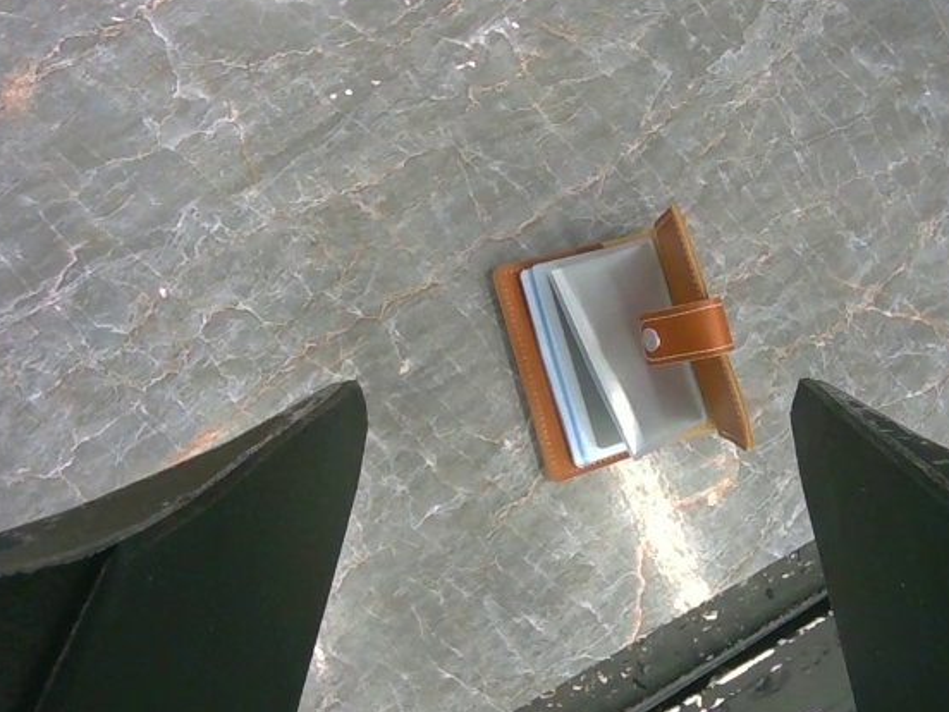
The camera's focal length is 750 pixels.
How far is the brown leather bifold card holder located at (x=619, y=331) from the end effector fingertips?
18.8 cm
